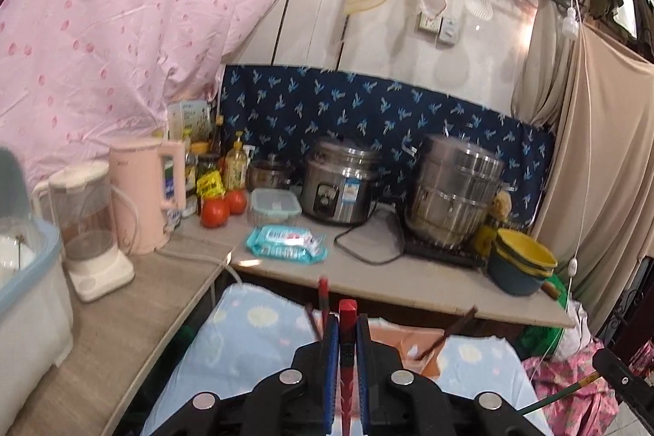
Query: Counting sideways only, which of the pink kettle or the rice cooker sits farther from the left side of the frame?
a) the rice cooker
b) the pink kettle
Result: a)
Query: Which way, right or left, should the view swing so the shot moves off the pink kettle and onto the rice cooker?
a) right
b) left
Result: a)
